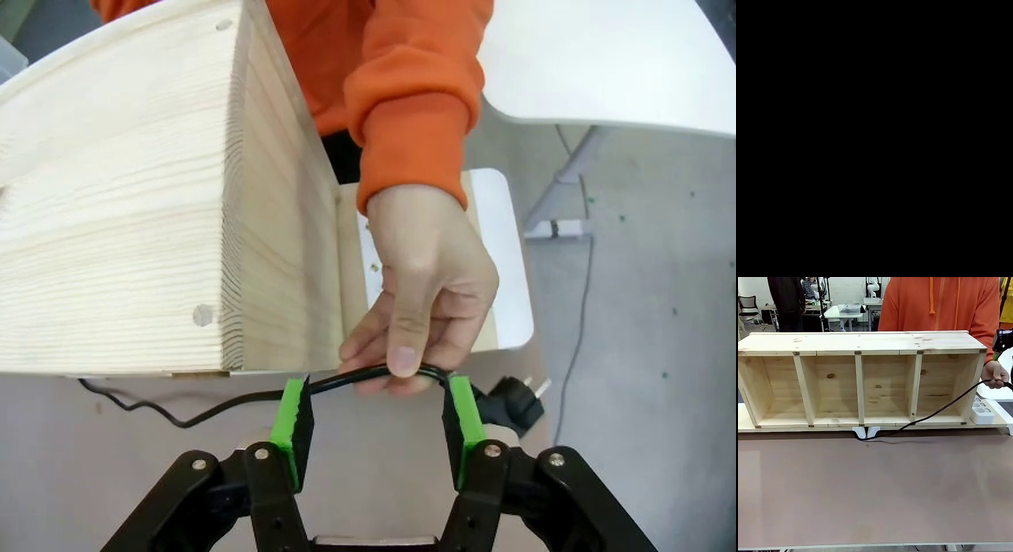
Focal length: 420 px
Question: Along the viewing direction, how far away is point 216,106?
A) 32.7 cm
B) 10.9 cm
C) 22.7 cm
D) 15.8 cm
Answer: D)

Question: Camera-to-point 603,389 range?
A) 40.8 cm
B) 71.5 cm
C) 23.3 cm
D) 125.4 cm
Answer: D)

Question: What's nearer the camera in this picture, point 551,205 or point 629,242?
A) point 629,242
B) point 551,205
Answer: B)

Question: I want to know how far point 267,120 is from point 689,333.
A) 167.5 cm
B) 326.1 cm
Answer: A)

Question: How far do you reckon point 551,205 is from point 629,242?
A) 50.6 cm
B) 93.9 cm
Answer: A)

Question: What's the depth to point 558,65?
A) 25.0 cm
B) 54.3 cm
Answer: B)

